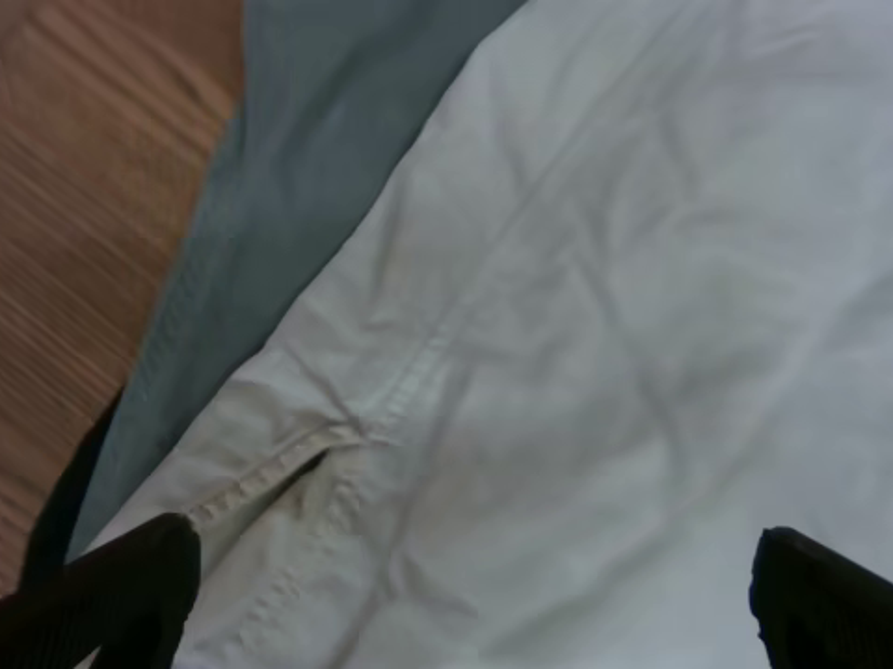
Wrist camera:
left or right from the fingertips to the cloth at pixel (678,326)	right
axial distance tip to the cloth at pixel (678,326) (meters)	0.132
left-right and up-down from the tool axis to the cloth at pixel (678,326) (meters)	right: 0.074, down: 0.022
